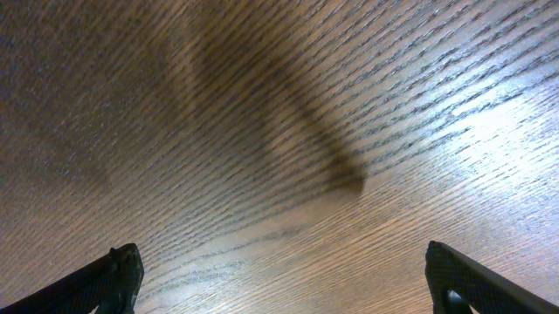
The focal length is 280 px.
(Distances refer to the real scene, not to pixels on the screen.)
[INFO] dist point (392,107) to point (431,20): 2.8 centimetres
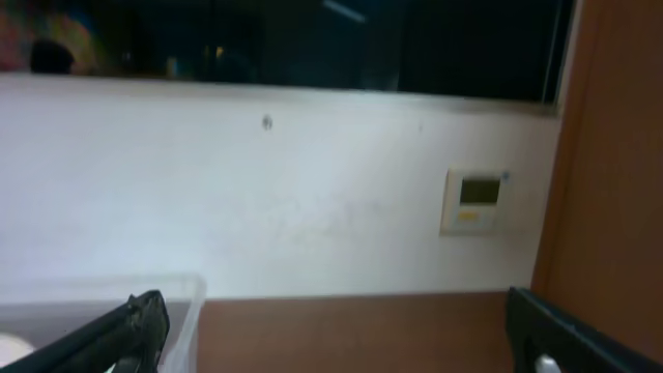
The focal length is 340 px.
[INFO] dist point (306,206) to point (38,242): 45.8 centimetres
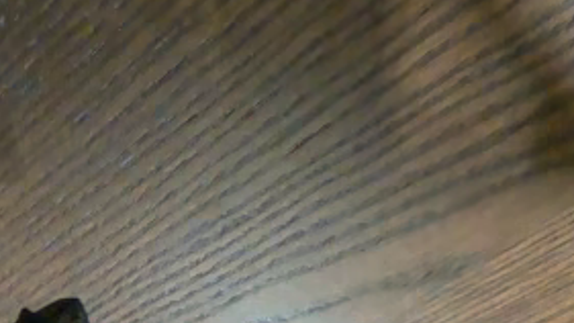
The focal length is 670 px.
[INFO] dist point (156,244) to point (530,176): 7.3 centimetres
